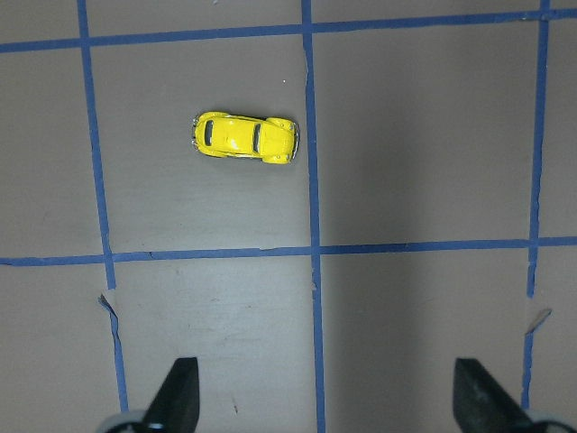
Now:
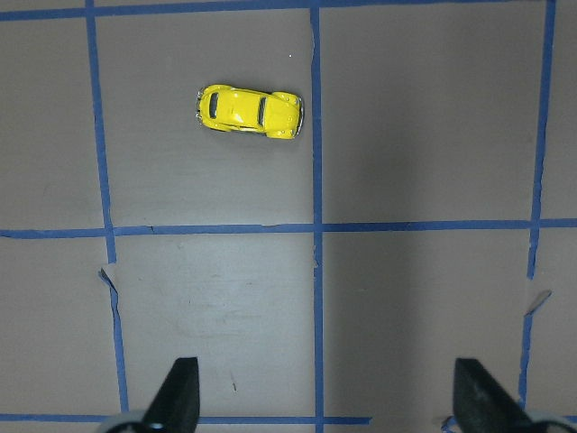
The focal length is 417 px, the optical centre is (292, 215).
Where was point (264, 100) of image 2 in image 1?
[259, 127]
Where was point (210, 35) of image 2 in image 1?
[204, 62]
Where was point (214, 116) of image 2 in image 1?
[209, 143]
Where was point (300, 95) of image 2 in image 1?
[295, 120]
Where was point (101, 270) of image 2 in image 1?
[101, 296]
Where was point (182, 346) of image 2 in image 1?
hidden
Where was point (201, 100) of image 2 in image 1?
[196, 127]
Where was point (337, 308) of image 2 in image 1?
[337, 329]
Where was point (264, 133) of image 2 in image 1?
[260, 159]
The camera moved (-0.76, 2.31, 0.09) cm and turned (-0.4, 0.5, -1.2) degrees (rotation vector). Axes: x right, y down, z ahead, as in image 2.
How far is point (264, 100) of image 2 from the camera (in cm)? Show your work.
Match in image 1: (259, 127)
Lens distortion: small
Without the rotation = (259, 127) rotated by (0.4, -0.5, 1.2) degrees = (257, 123)
Shift in y = 123 - 100 = 23 px
Pixels from centre = 123 - 215 = -92 px
Depth = (focal length × move down - pixels from centre × move ahead) / shift = (417 × 2.31 - (-92) × 0.09) / 23 = (963.27 - (-8.28)) / 23 = 971.55 / 23 = 42.2 cm
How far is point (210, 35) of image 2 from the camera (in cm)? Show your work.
Match in image 1: (204, 62)
Lens distortion: small
Without the rotation = (204, 62) rotated by (0.4, -0.5, 1.2) degrees = (203, 57)
Shift in y = 57 - 35 = 22 px
Pixels from centre = 57 - 215 = -158 px
Depth = (focal length × move down - pixels from centre × move ahead) / shift = (417 × 2.31 - (-158) × 0.09) / 22 = (963.27 - (-14.22)) / 22 = 977.49 / 22 = 44.4 cm
